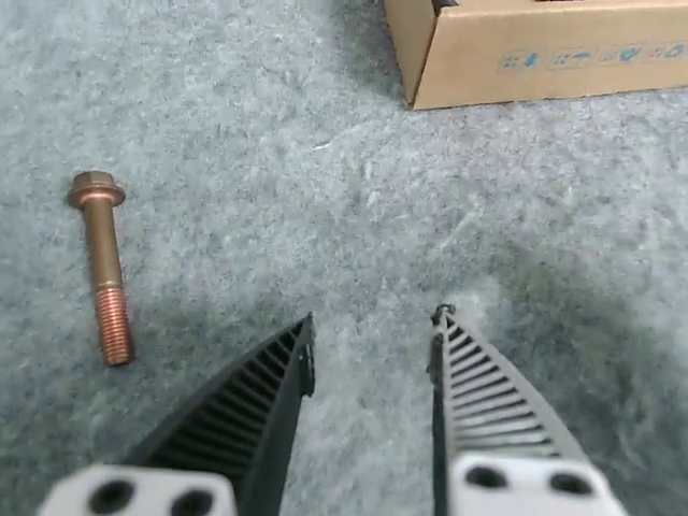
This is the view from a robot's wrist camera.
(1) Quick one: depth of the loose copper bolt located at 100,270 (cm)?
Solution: 17.8 cm.
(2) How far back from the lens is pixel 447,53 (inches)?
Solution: 7.6 in.
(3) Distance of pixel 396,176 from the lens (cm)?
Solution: 20.9 cm.
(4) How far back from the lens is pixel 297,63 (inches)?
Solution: 9.1 in.
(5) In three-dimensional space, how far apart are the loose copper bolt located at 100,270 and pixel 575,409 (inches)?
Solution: 7.0 in.
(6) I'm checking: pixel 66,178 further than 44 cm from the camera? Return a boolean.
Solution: False
